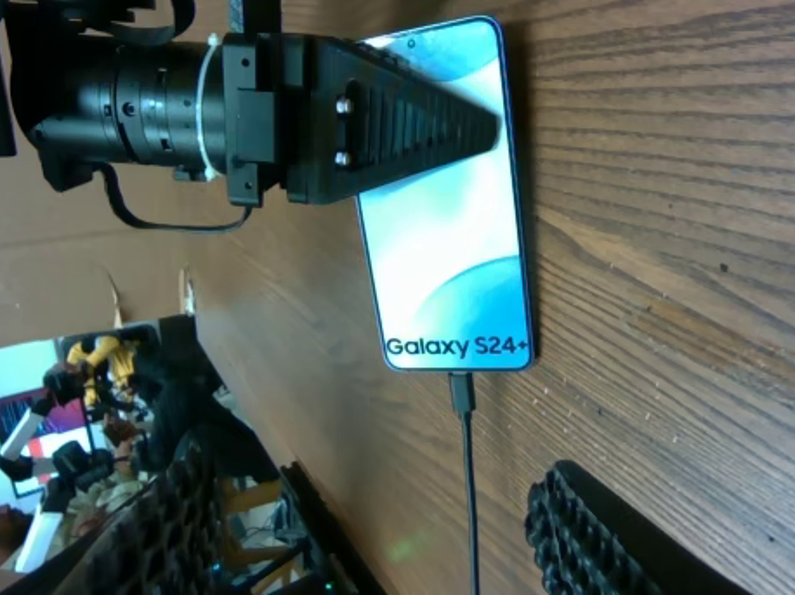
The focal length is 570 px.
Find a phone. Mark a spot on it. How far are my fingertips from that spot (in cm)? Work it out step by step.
Where the fingertips would meet: pixel (391, 486), depth ≈ 9.5 cm
Phone: pixel (441, 215), depth ≈ 26.1 cm
Forward = object depth − fingertip depth = 26.1 − 9.5 = 16.6 cm
Right of the fingertips ≈ 2.3 cm
Down from the fingertips ≈ -6.4 cm
Distance = √(forward² + right² + down²) = √(16.6² + 2.3² + (-6.4)²) = 17.9 cm
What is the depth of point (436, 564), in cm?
38.5
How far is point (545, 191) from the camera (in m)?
0.247
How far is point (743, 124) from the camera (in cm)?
17.5
